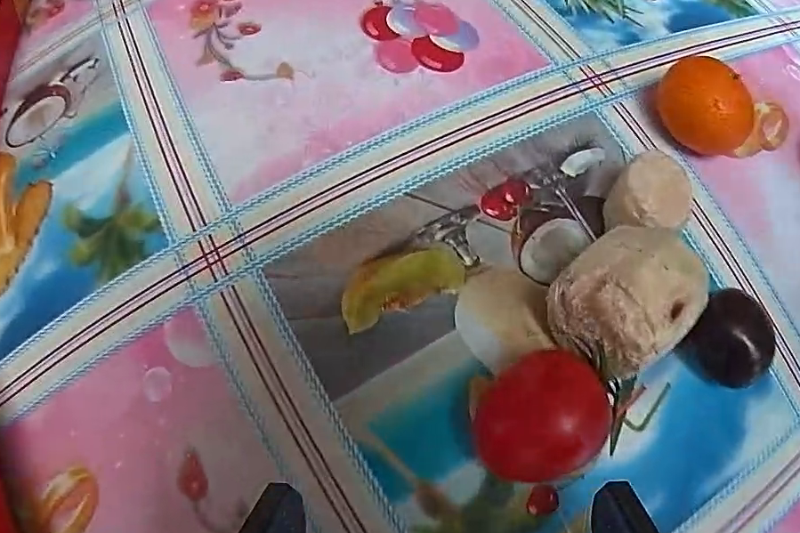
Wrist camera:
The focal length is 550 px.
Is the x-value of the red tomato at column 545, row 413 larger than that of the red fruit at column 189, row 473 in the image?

yes

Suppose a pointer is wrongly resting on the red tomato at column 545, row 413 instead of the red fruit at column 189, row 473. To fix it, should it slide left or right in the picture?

left

